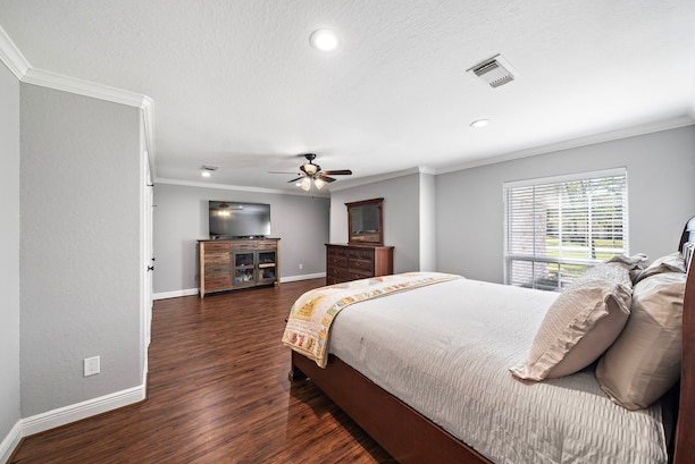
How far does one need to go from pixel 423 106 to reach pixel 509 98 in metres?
0.68

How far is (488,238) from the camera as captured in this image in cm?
401

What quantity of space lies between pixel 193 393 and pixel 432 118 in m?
3.23

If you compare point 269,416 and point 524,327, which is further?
point 269,416

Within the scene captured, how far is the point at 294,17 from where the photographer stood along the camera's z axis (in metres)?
1.32

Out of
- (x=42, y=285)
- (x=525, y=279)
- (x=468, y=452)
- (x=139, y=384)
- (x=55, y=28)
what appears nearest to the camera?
(x=468, y=452)

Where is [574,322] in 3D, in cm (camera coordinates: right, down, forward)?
(85, 34, 100)

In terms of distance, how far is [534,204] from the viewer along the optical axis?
11.7ft

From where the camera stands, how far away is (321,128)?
2.79 metres

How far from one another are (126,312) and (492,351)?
8.37 ft

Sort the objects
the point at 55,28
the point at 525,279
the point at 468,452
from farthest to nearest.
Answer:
1. the point at 525,279
2. the point at 55,28
3. the point at 468,452

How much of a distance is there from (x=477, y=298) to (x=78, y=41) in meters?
3.19

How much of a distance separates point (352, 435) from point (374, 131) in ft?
8.80

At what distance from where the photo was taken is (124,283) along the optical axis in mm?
2102

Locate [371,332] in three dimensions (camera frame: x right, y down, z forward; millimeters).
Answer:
(160, 646, 1723)

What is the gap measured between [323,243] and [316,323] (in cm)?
571

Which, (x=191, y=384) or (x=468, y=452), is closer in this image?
(x=468, y=452)

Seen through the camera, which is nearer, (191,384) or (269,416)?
(269,416)

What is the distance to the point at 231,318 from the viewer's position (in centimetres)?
416

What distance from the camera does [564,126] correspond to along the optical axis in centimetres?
272

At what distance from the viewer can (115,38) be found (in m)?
1.47

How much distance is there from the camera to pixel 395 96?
212 centimetres

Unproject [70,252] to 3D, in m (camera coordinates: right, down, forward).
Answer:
(-1.95, 0.14, 1.92)
